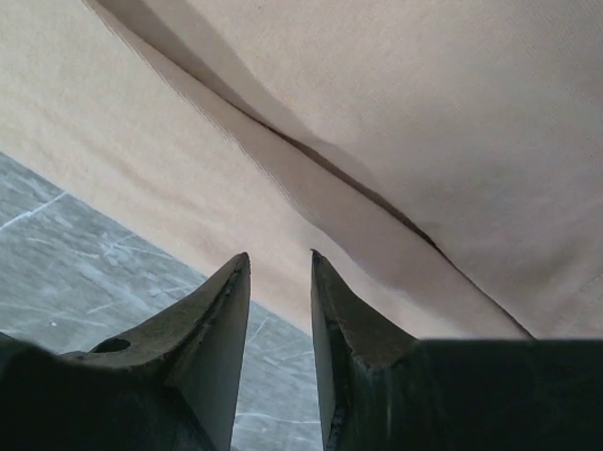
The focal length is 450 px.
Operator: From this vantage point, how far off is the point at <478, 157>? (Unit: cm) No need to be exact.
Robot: 14
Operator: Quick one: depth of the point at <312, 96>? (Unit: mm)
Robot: 141
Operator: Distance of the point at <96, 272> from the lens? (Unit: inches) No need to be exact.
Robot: 10
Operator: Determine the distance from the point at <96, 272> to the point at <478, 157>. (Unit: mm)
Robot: 214
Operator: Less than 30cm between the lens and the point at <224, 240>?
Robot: Yes.
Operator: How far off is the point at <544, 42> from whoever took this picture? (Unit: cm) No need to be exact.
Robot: 11
